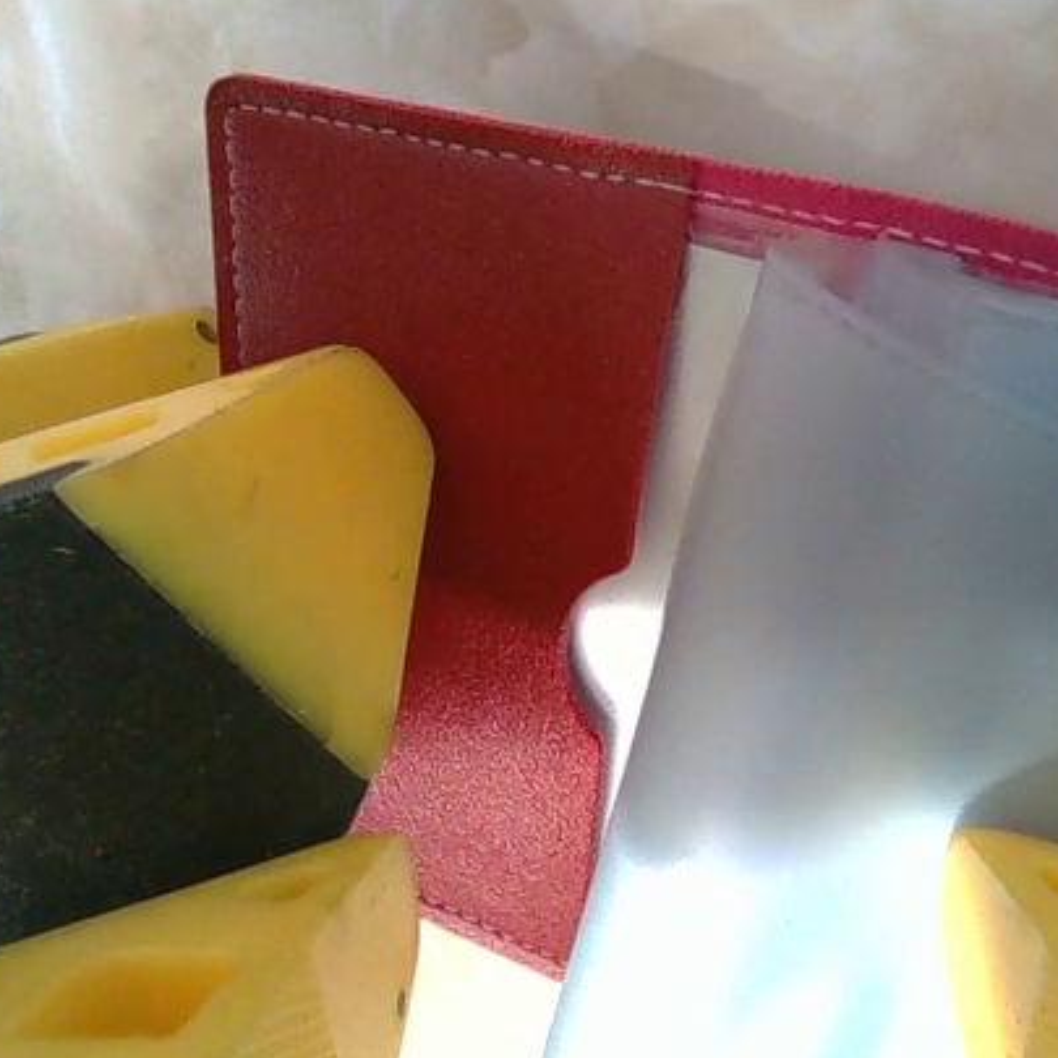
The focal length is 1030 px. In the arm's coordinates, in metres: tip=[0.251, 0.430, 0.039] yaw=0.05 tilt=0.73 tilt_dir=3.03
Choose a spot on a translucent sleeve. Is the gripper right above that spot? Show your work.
Translucent sleeve: pixel (960, 562)
Where the gripper would land: (751, 822)
Offset right in the picture ≈ 0.017 m
Offset up in the picture ≈ 0.030 m
Picture right, in the arm's axes = (cos(yaw), sin(yaw)) = (cos(0.05), sin(0.05)) = (0.999, 0.050)
Picture up, in the arm's axes = (-sin(yaw), cos(yaw)) = (-0.050, 0.999)
Move = offset right × picture right + offset up × picture up = 0.017 × (0.999, 0.050) + 0.030 × (-0.050, 0.999) = (0.015, 0.031) m
Target = tip + move = (0.251, 0.430) + (0.015, 0.031) = (0.266, 0.461) m
Length of the move = √(0.015² + 0.031²) = 0.034 m
Lined up (within 0.02 m)? 0.034 ≥ 0.02, so no
